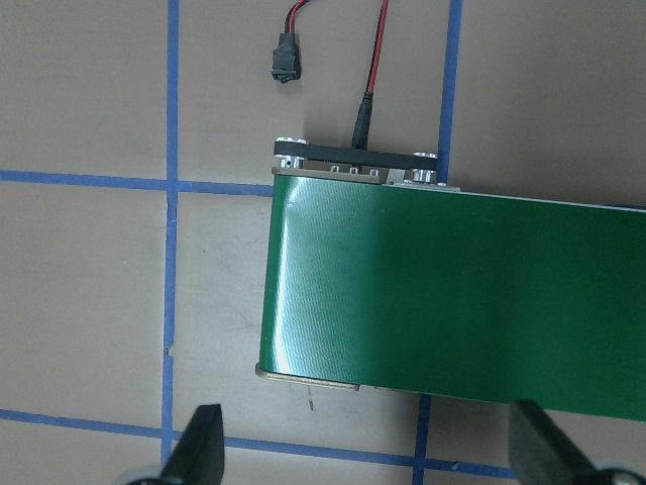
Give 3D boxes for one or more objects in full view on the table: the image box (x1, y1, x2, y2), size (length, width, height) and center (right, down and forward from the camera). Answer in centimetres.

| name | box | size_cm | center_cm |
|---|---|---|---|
| black cable connector | [272, 32, 301, 84] | [3.8, 2.1, 1.6] | [-2.9, -15.4, 39.4] |

